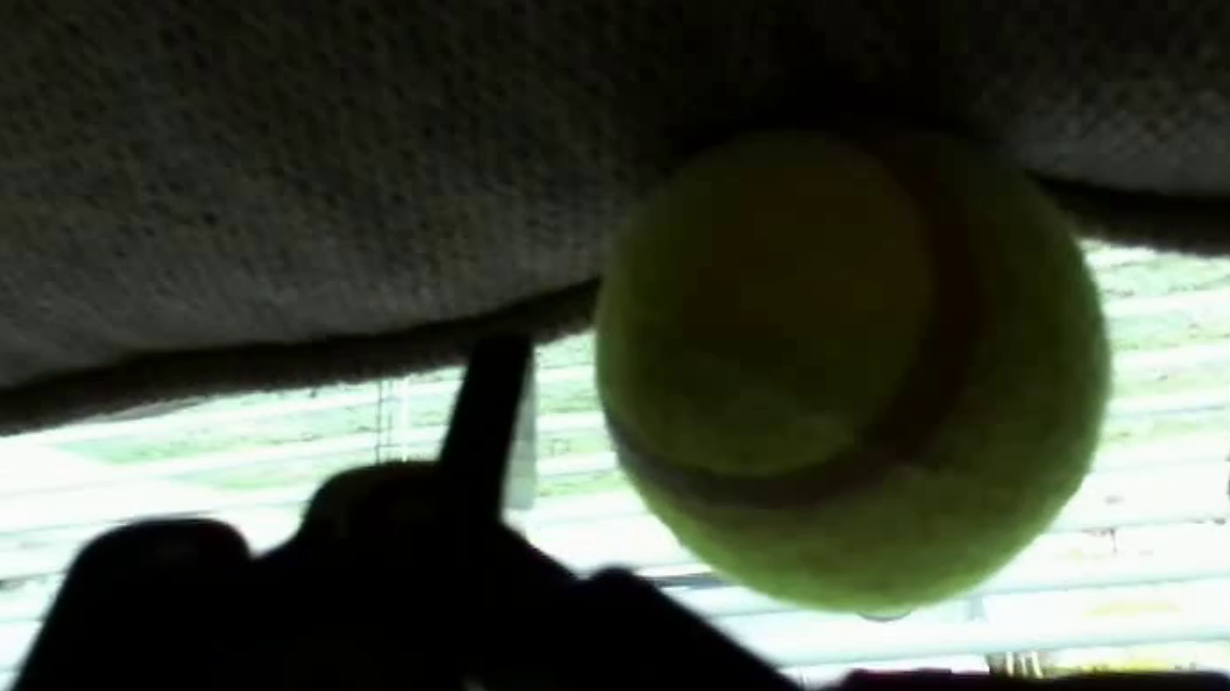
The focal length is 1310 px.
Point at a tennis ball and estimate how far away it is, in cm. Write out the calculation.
Position in the image: (851, 339)
Endpoints: (596, 372), (1107, 372)
Span in the image = 1107 - 596 = 511 px
Actual span ≈ 5.8 cm
Depth = focal length · actual span / span in the image = 1310 · 5.8 / 511 = 14.9 cm
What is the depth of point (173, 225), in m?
0.175
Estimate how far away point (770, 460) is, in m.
0.139
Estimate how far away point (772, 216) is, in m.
0.142
